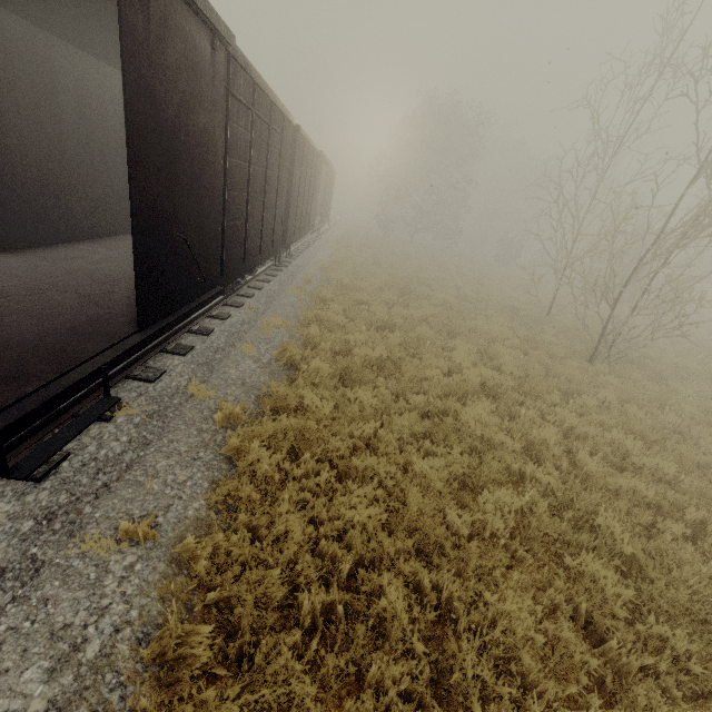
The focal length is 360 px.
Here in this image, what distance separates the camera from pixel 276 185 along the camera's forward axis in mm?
9336

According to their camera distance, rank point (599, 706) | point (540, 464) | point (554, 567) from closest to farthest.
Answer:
point (599, 706)
point (554, 567)
point (540, 464)

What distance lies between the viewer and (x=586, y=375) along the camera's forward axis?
33.8 ft

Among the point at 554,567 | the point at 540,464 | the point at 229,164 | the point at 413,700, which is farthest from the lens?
the point at 540,464

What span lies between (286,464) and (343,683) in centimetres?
224

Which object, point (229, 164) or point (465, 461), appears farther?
point (229, 164)

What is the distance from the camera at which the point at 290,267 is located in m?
15.1

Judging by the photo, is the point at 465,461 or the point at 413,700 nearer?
the point at 413,700

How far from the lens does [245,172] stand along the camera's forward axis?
6.74 meters

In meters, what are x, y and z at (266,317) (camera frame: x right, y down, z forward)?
(-2.26, -0.97, 8.99)

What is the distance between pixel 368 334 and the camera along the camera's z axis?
10289mm

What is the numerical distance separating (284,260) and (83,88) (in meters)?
9.27

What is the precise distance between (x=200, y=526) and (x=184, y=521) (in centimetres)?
18

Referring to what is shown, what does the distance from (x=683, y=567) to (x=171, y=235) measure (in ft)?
23.9

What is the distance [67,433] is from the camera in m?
2.89

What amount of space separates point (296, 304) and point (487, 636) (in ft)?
30.6

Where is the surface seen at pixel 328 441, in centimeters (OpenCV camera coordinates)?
(-43, 134, 559)

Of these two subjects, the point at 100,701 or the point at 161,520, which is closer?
the point at 100,701

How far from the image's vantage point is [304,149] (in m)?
12.4

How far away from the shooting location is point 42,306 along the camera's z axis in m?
4.21

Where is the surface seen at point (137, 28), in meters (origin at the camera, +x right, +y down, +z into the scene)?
(-1.94, -2.90, 3.15)

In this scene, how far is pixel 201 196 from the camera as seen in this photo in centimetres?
502
